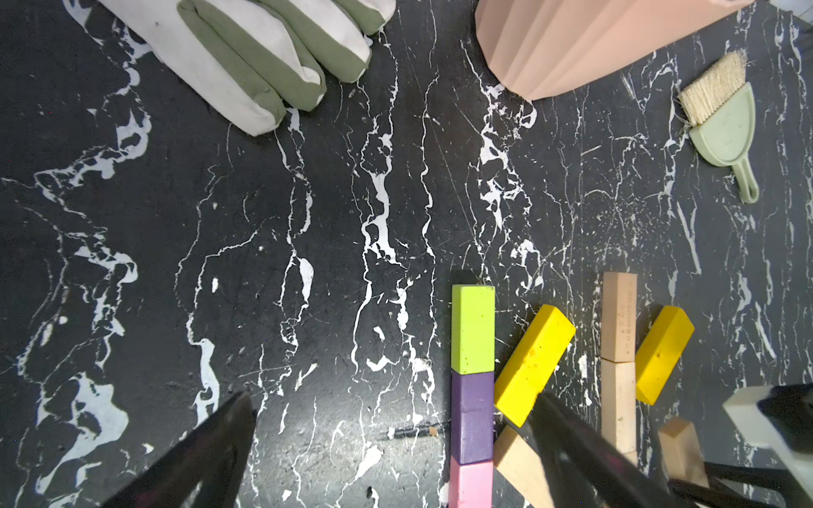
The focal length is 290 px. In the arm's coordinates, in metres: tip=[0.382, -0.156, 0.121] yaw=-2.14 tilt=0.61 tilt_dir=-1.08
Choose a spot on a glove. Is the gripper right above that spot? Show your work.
Glove: at (244, 50)
Where the gripper would land: (348, 335)
Error right in the image: about -0.067 m
Error up in the image: about 0.173 m
Image right, in the arm's axes = (cos(yaw), sin(yaw)) = (cos(-2.14), sin(-2.14)) = (-0.539, -0.842)
Image up, in the arm's axes = (-sin(yaw), cos(yaw)) = (0.842, -0.539)
Move = error right * image right + error up * image up = -0.067 * (-0.539, -0.842) + 0.173 * (0.842, -0.539) = (0.182, -0.037) m
New position = tip + move = (0.382, -0.156) + (0.182, -0.037) = (0.564, -0.193) m
Length of the move = sqrt(0.182^2 + (-0.037)^2) = 0.186 m
Lined up (within 0.02 m)? 0.186 >= 0.02, so no
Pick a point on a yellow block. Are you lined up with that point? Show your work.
Yellow block: at (659, 353)
Where the gripper would land: (348, 335)
Error right in the image: about 0.293 m
Error up in the image: about -0.035 m
Image right, in the arm's axes = (cos(yaw), sin(yaw)) = (cos(-2.14), sin(-2.14)) = (-0.539, -0.842)
Image up, in the arm's axes = (-sin(yaw), cos(yaw)) = (0.842, -0.539)
Move = error right * image right + error up * image up = 0.293 * (-0.539, -0.842) + (-0.035) * (0.842, -0.539) = (-0.187, -0.228) m
New position = tip + move = (0.382, -0.156) + (-0.187, -0.228) = (0.195, -0.384) m
Length of the move = sqrt((-0.187)^2 + (-0.228)^2) = 0.295 m
Lined up (within 0.02 m)? 0.295 >= 0.02, so no
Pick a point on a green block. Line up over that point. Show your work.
Green block: at (472, 299)
Where the gripper would land: (348, 335)
Error right in the image: about 0.090 m
Error up in the image: about 0.022 m
Image right, in the arm's axes = (cos(yaw), sin(yaw)) = (cos(-2.14), sin(-2.14)) = (-0.539, -0.842)
Image up, in the arm's axes = (-sin(yaw), cos(yaw)) = (0.842, -0.539)
Move = error right * image right + error up * image up = 0.090 * (-0.539, -0.842) + 0.022 * (0.842, -0.539) = (-0.030, -0.088) m
New position = tip + move = (0.382, -0.156) + (-0.030, -0.088) = (0.352, -0.244) m
Length of the move = sqrt((-0.030)^2 + (-0.088)^2) = 0.093 m
Already lined up (within 0.02 m)? 0.093 >= 0.02, so no
